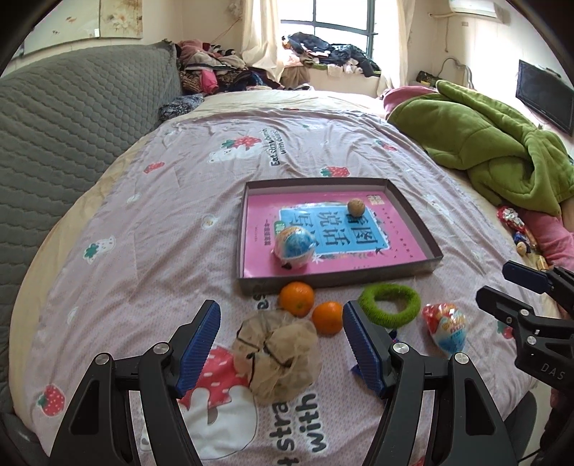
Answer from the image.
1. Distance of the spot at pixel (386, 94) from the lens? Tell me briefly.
73.2 centimetres, roughly.
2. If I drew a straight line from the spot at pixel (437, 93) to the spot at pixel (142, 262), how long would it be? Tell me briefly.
Approximately 108.9 centimetres.
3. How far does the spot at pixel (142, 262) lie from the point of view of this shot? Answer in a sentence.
It's 30.2 centimetres away.
